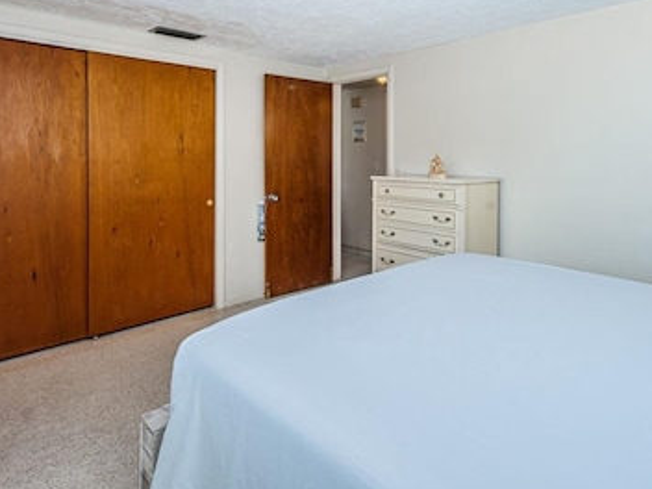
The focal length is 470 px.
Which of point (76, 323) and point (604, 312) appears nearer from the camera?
point (604, 312)

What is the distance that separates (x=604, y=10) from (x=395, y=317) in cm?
236

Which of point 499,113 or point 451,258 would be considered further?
point 499,113

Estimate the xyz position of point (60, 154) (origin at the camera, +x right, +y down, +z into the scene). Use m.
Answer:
(-1.69, -0.60, 3.18)

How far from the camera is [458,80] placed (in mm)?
3391

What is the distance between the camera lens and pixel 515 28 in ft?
9.77

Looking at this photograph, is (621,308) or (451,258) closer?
(621,308)

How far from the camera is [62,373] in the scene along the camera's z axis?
2969 mm

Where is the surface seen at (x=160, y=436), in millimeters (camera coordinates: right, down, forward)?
(-453, 528, 1430)

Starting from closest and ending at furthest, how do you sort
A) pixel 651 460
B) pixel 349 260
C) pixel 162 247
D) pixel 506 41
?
pixel 651 460 → pixel 506 41 → pixel 162 247 → pixel 349 260

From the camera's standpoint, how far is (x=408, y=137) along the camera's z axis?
3.85 m

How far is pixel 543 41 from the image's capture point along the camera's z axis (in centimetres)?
285

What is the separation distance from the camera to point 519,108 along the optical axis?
10.0ft

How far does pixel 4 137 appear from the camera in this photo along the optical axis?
2.99 m

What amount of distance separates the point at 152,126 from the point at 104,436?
6.97 feet

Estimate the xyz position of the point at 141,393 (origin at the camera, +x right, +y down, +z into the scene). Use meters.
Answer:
(-0.95, 0.77, 2.67)

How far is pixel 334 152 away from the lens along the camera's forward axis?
461 cm

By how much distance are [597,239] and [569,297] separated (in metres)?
1.34

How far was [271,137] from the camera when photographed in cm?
415

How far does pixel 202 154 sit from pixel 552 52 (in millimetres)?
2659

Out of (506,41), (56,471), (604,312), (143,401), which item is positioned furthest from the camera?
(506,41)

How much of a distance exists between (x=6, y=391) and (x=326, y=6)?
2742mm

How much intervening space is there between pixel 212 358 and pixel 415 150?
2.92m
